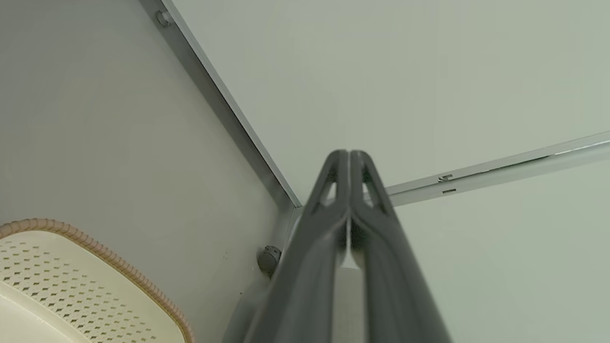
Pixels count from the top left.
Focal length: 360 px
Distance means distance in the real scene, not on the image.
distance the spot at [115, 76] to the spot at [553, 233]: 111.2 centimetres.
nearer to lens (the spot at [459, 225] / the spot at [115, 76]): The spot at [115, 76].
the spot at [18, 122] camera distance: 50.3 centimetres.
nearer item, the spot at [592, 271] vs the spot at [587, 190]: The spot at [587, 190].
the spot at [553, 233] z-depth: 92.9 centimetres.
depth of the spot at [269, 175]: 104.4 centimetres.
